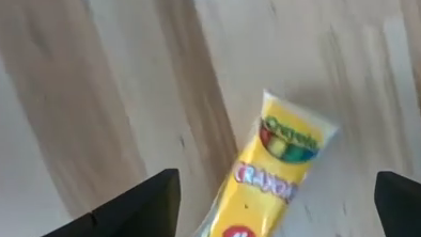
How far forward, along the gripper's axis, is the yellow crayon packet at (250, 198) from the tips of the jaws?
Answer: 1.1 inches.
